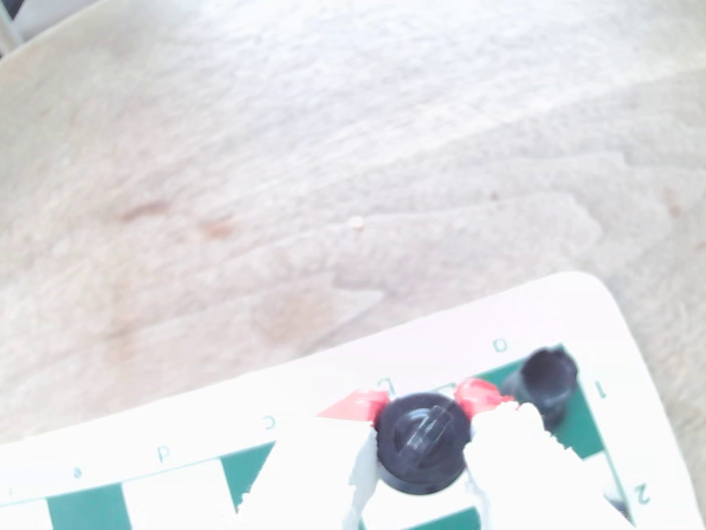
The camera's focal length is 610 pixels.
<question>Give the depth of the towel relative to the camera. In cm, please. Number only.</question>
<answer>Not in frame.</answer>
<question>Say how far the point at [21, 341] is from the black rook at pixel [544, 382]. In cm, please. Number only.</question>
<answer>19.3</answer>
<question>Give me the range from the camera to the point at [166, 466]. In cm, please. Number only.</question>
<answer>17.7</answer>
